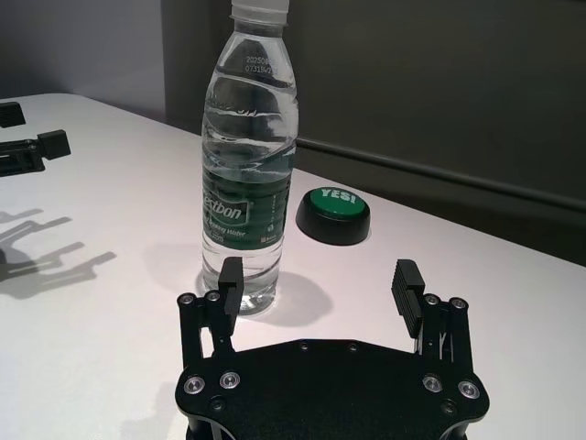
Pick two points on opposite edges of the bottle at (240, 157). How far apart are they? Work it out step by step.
Real size ≈ 6.1 cm
Opposite edges: (203, 157), (293, 157)
Size in the image = 293 - 203 = 90 px
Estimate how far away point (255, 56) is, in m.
0.21
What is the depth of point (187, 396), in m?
0.10
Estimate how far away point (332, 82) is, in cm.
92.2
